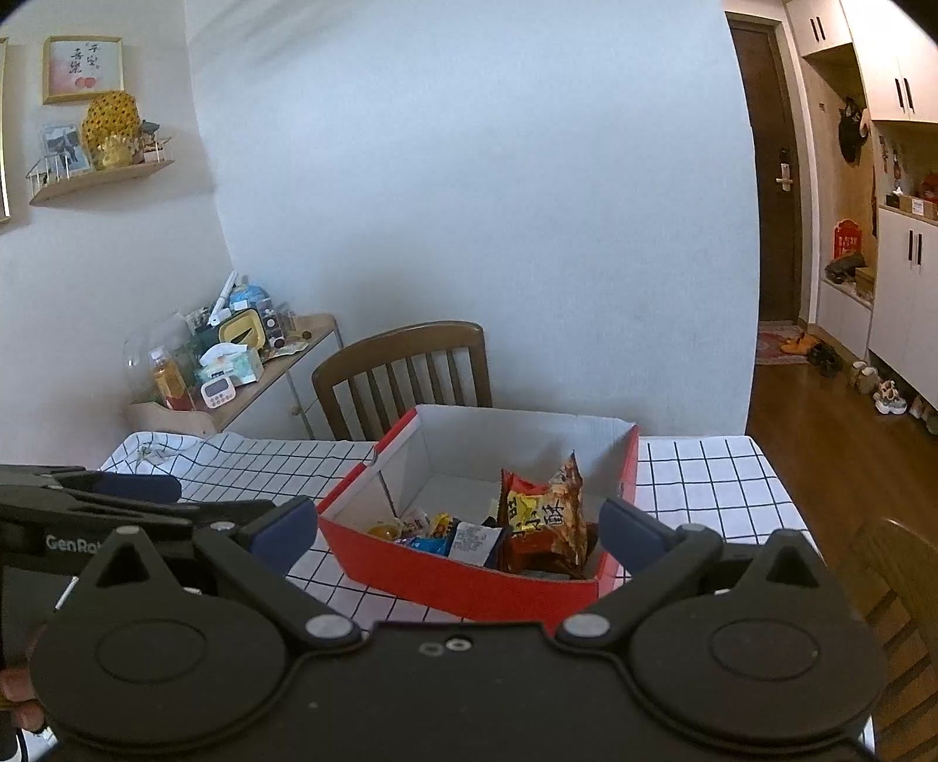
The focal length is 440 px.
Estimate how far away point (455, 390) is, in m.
1.176
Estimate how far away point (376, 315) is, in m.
1.278
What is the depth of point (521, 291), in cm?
115.6
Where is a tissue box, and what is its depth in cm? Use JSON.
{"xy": [232, 364], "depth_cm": 94.5}
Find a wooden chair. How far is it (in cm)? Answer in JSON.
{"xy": [405, 376], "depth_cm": 115.5}
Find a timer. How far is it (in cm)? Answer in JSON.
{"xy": [217, 391], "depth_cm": 88.8}
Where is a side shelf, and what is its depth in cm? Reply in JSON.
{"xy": [282, 364], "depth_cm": 107.4}
